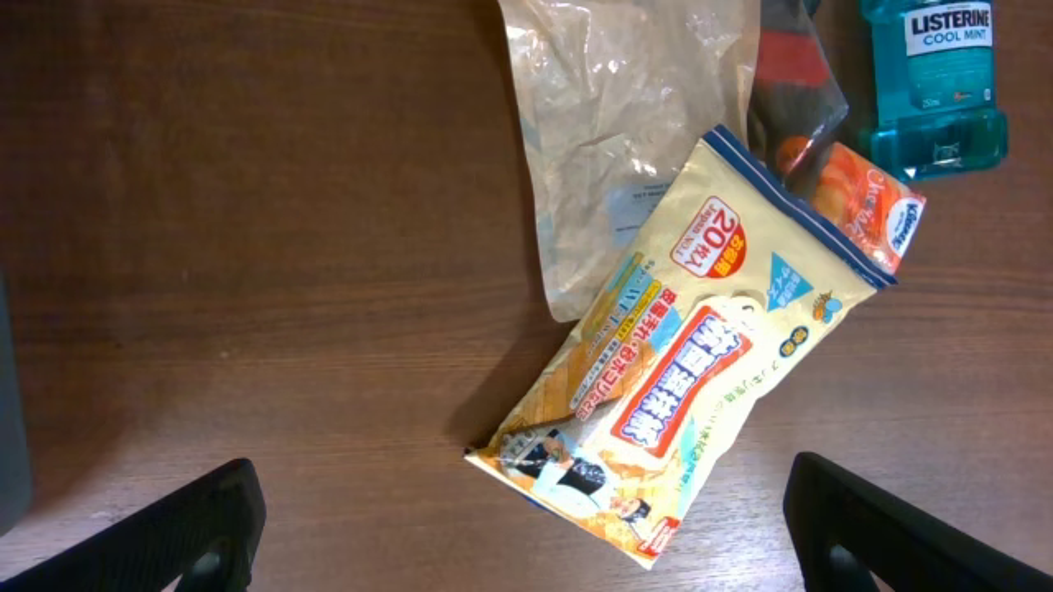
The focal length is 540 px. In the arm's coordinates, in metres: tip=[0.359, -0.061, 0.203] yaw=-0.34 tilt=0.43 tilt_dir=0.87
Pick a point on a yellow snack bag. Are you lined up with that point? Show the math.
Yellow snack bag: pixel (741, 280)
Where the gripper would land: (464, 336)
Gap right in the image ≈ 0.139 m
Gap up in the image ≈ 0.034 m
Image right, in the arm's axes = (cos(yaw), sin(yaw)) = (cos(-0.34), sin(-0.34)) = (0.943, -0.333)
Image up, in the arm's axes = (-sin(yaw), cos(yaw)) = (0.333, 0.943)
Move = gap right * image right + gap up * image up = 0.139 * (0.943, -0.333) + 0.034 * (0.333, 0.943) = (0.142, -0.014) m
New position = tip + move = (0.359, -0.061) + (0.142, -0.014) = (0.501, -0.075) m
Length of the move = sqrt(0.142^2 + (-0.014)^2) = 0.143 m
Lined up (within 0.02 m)? 0.143 >= 0.02, so no
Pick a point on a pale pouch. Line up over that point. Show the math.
Pale pouch: pixel (630, 68)
Where the gripper would land: (464, 336)
Gap right in the image ≈ 0.087 m
Gap up in the image ≈ 0.147 m
Image right, in the arm's axes = (cos(yaw), sin(yaw)) = (cos(-0.34), sin(-0.34)) = (0.943, -0.333)
Image up, in the arm's axes = (-sin(yaw), cos(yaw)) = (0.333, 0.943)
Move = gap right * image right + gap up * image up = 0.087 * (0.943, -0.333) + 0.147 * (0.333, 0.943) = (0.131, 0.110) m
New position = tip + move = (0.359, -0.061) + (0.131, 0.110) = (0.490, 0.049) m
Length of the move = sqrt(0.131^2 + 0.110^2) = 0.171 m
Already lined up (within 0.02 m)? 0.171 >= 0.02, so no
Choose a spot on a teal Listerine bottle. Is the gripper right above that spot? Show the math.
Teal Listerine bottle: pixel (941, 134)
Where the gripper would land: (464, 336)
Gap right in the image ≈ 0.275 m
Gap up in the image ≈ 0.121 m
Image right, in the arm's axes = (cos(yaw), sin(yaw)) = (cos(-0.34), sin(-0.34)) = (0.943, -0.333)
Image up, in the arm's axes = (-sin(yaw), cos(yaw)) = (0.333, 0.943)
Move = gap right * image right + gap up * image up = 0.275 * (0.943, -0.333) + 0.121 * (0.333, 0.943) = (0.300, 0.023) m
New position = tip + move = (0.359, -0.061) + (0.300, 0.023) = (0.659, -0.038) m
Length of the move = sqrt(0.300^2 + 0.023^2) = 0.301 m
Lined up (within 0.02 m)? 0.301 >= 0.02, so no
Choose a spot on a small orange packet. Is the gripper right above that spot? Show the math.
Small orange packet: pixel (861, 198)
Where the gripper would land: (464, 336)
Gap right in the image ≈ 0.229 m
Gap up in the image ≈ 0.082 m
Image right, in the arm's axes = (cos(yaw), sin(yaw)) = (cos(-0.34), sin(-0.34)) = (0.943, -0.333)
Image up, in the arm's axes = (-sin(yaw), cos(yaw)) = (0.333, 0.943)
Move = gap right * image right + gap up * image up = 0.229 * (0.943, -0.333) + 0.082 * (0.333, 0.943) = (0.243, 0.001) m
New position = tip + move = (0.359, -0.061) + (0.243, 0.001) = (0.602, -0.060) m
Length of the move = sqrt(0.243^2 + 0.001^2) = 0.243 m
Lined up (within 0.02 m)? 0.243 >= 0.02, so no
